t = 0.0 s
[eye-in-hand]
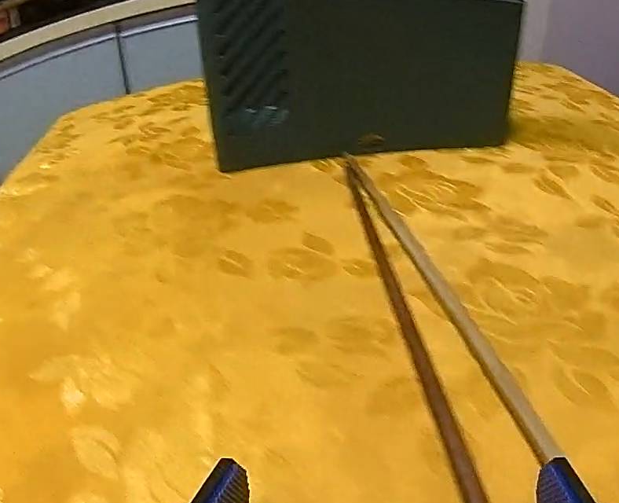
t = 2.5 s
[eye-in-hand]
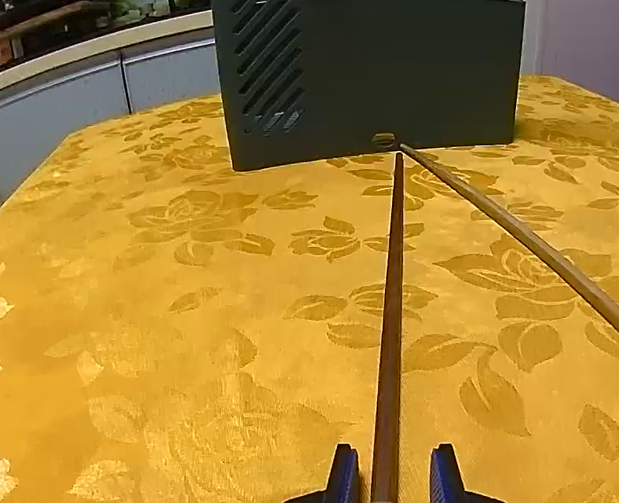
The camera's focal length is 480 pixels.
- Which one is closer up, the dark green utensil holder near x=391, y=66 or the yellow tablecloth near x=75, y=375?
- the yellow tablecloth
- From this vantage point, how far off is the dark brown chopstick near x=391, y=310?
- 7.1 in
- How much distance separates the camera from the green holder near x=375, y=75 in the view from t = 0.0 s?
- 11.6 in
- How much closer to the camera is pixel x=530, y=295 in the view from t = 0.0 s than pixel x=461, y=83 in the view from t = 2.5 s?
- 4.5 in
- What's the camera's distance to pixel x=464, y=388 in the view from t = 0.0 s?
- 6.3 in
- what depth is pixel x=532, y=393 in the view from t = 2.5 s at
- 5.3 in
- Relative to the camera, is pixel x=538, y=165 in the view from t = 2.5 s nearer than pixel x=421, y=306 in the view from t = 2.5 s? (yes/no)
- no
